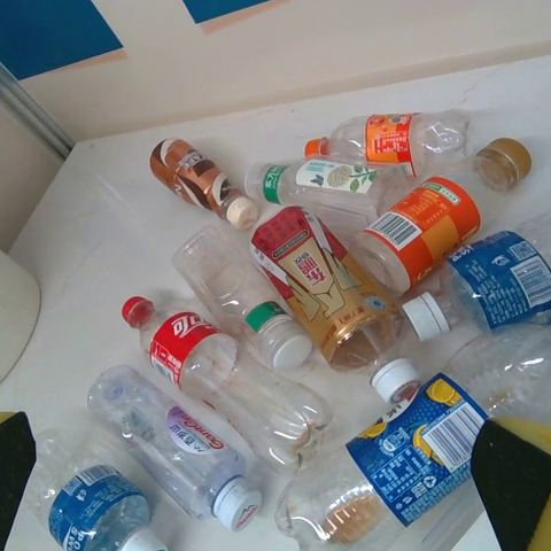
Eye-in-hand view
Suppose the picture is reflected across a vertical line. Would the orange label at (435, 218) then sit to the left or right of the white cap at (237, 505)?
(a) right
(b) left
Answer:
b
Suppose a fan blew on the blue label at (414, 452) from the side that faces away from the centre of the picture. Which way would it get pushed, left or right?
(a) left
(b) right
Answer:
a
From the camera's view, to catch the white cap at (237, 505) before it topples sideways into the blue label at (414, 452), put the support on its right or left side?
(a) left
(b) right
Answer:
b
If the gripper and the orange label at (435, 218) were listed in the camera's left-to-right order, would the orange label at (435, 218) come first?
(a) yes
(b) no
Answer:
b
